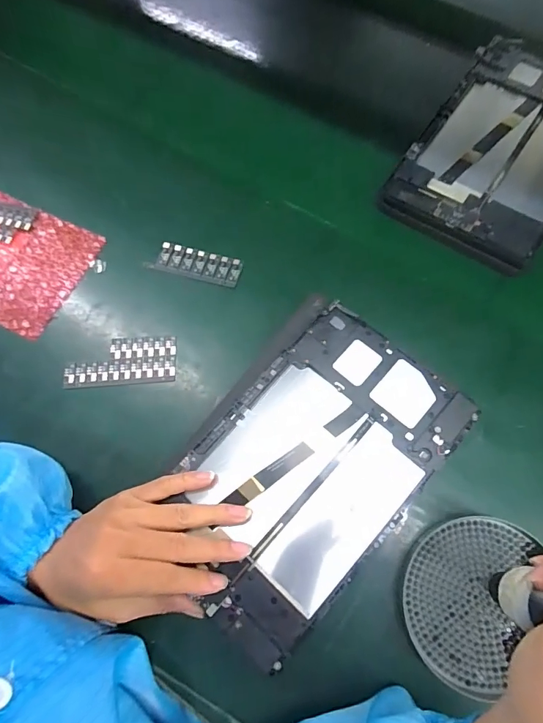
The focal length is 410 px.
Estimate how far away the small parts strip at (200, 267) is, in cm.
39.1
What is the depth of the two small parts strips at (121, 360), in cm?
36.1
